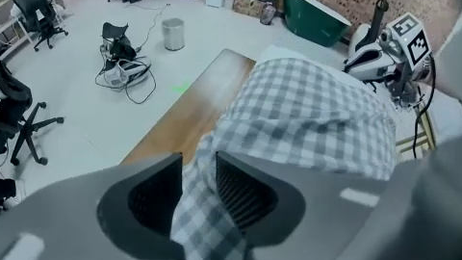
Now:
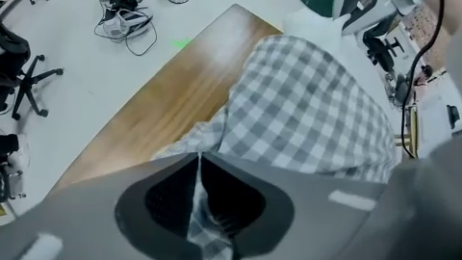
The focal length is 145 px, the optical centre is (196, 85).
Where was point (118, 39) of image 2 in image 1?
[119, 88]
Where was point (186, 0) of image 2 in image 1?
[181, 47]
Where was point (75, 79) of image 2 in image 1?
[76, 128]
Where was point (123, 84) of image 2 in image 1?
[125, 133]
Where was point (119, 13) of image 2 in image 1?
[119, 63]
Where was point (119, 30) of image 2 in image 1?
[119, 79]
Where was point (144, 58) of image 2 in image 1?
[144, 105]
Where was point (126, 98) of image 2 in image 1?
[128, 148]
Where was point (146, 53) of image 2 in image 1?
[146, 101]
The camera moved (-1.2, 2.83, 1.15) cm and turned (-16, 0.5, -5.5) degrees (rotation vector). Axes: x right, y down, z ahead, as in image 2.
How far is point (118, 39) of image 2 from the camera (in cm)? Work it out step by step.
Match in image 1: (119, 88)
Lens distortion: too large to triangulate
Depth ≈ 113.4 cm
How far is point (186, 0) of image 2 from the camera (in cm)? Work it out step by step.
Match in image 1: (181, 47)
Lens distortion: too large to triangulate
Depth ≈ 146.1 cm
